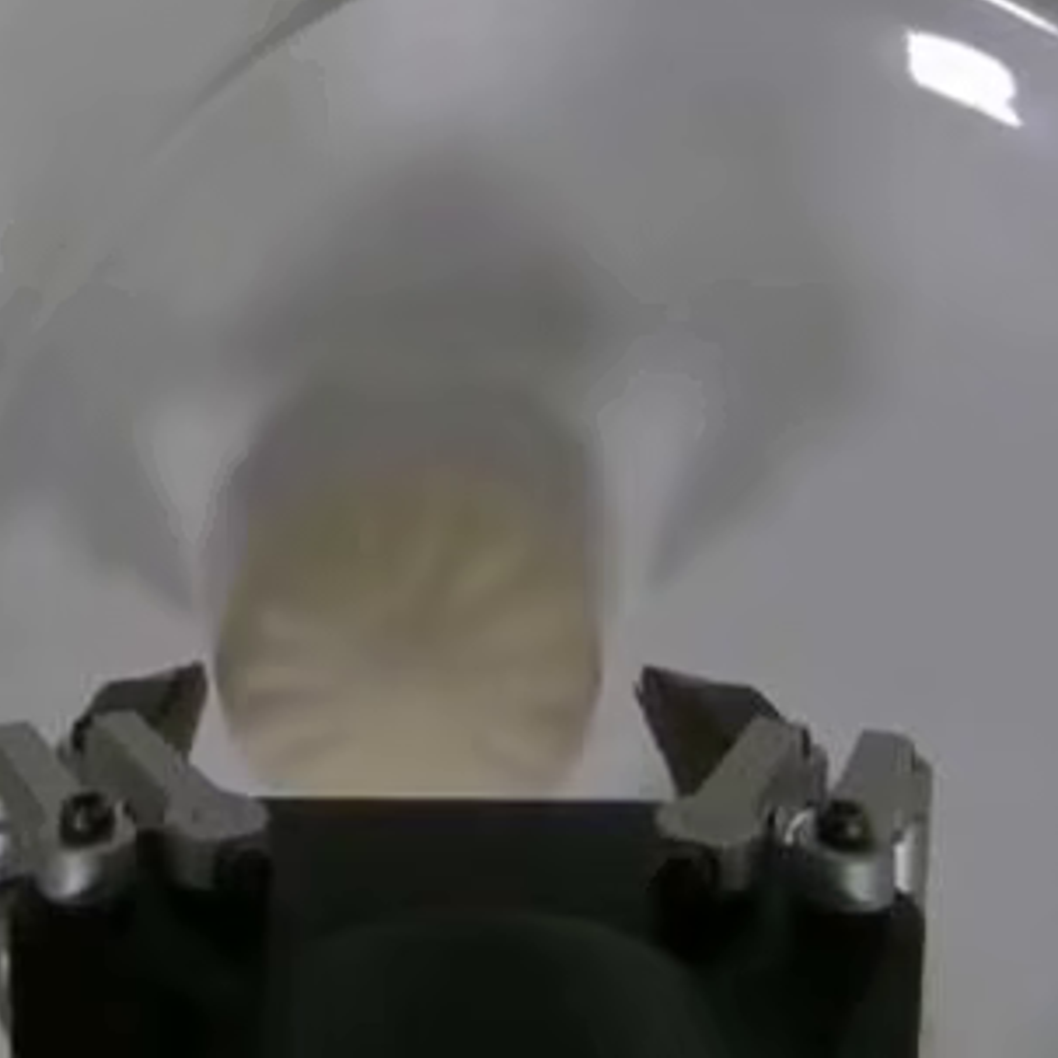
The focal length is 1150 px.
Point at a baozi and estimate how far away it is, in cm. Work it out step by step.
Pixel: (406, 595)
Edge pixels: (225, 630), (595, 630)
Apparent size = 595 − 225 = 370 px
Actual size ≈ 8.1 cm
Distance from the camera = focal length × actual size / apparent size = 1150 × 8.1 / 370 = 25.2 cm
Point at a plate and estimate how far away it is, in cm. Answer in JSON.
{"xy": [986, 399], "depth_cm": 25.9}
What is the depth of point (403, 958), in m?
0.13
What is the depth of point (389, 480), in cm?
24.3
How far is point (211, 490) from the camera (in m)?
0.25
